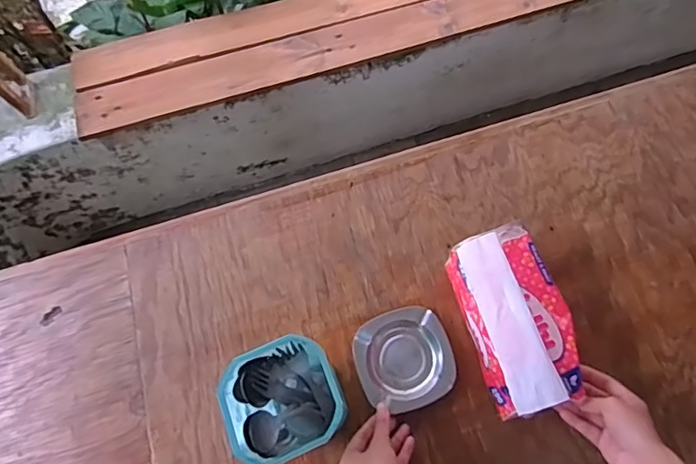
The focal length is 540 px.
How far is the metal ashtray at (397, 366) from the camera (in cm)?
64.9
